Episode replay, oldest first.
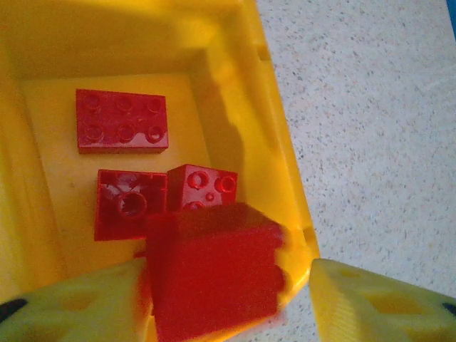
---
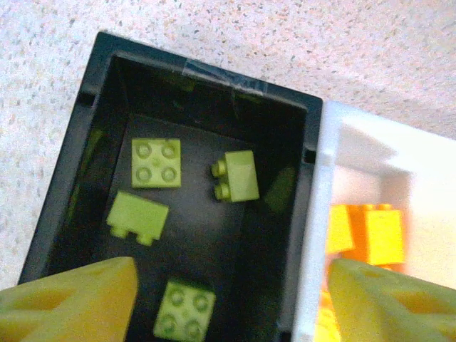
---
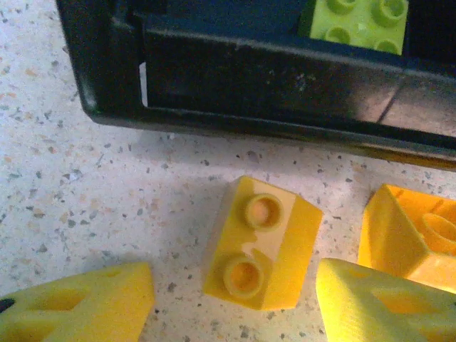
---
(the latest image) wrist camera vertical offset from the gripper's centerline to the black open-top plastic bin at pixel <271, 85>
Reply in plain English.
According to the wrist camera, the black open-top plastic bin at pixel <271, 85> sits relative to the claw's center line at 6.1 cm up.
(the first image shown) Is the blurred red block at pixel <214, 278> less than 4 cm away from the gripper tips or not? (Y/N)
Y.
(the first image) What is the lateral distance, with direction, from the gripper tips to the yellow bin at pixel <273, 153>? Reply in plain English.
Measured sideways from the fingers, the position of the yellow bin at pixel <273, 153> is 2.0 cm to the right.
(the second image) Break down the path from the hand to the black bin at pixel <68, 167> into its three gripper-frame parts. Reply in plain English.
For the jaws to reach the black bin at pixel <68, 167>, they need to travel 7.0 cm to the left, 2.1 cm up and 3.7 cm forward.
